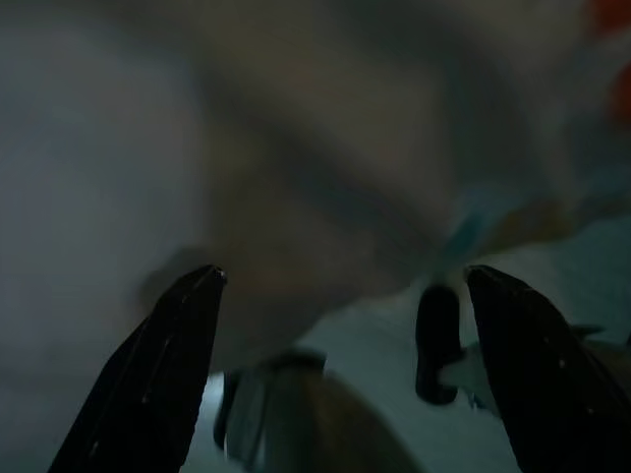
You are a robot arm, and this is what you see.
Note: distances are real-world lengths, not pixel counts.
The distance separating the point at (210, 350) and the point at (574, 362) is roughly 7.9 centimeters.
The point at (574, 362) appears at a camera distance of 7.6 centimeters.
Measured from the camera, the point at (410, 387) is 66.7 centimeters away.
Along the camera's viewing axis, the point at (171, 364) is 7.7 centimeters out.
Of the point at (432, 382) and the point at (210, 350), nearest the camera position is the point at (210, 350).
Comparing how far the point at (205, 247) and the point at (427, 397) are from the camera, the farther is the point at (427, 397).
